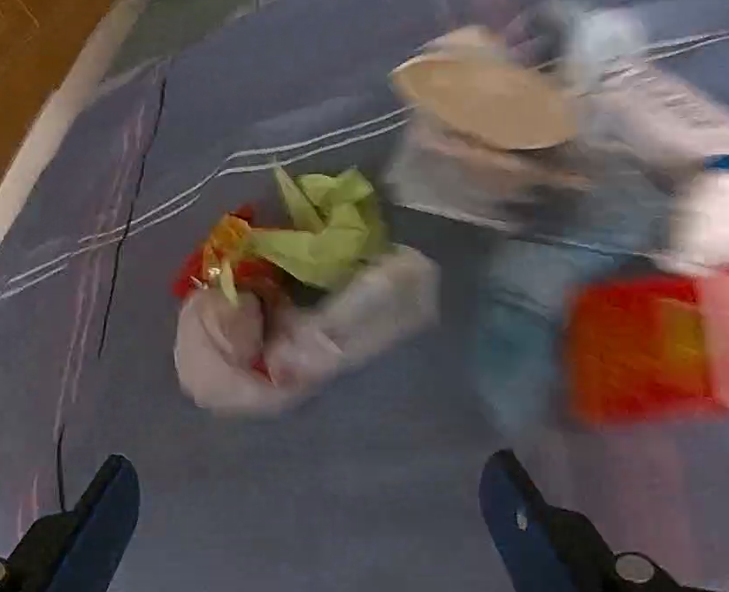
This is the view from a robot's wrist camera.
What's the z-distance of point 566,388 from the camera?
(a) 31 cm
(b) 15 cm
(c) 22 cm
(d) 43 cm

c

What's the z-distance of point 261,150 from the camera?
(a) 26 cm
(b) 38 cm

b

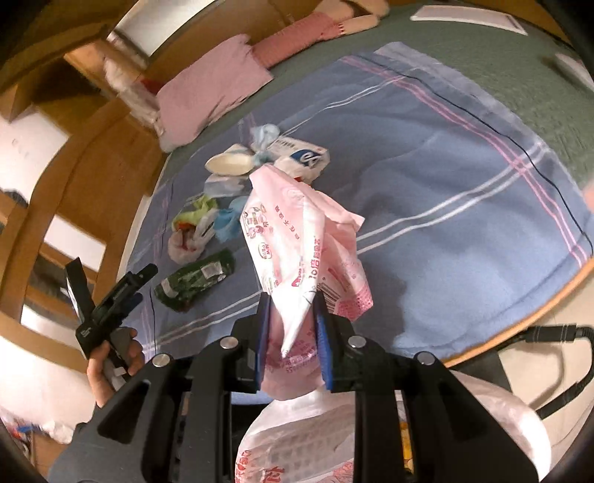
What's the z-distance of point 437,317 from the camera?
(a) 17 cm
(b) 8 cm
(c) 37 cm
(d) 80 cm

a

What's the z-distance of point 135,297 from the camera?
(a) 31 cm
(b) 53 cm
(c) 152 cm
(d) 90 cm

a

